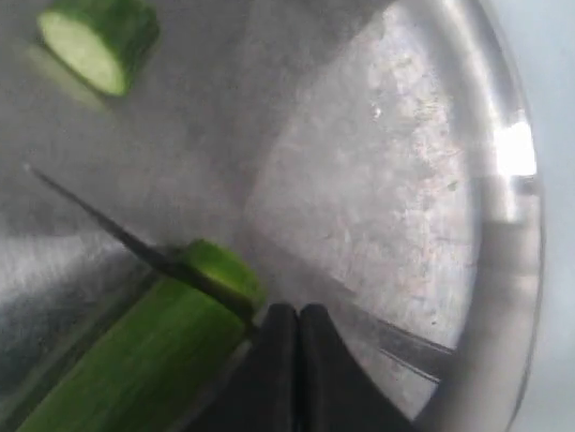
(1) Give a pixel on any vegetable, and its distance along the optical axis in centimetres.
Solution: 133,383, 11.1 cm
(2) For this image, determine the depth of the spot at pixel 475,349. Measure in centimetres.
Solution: about 20.7 cm
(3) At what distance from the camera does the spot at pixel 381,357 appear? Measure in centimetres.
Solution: about 18.3 cm
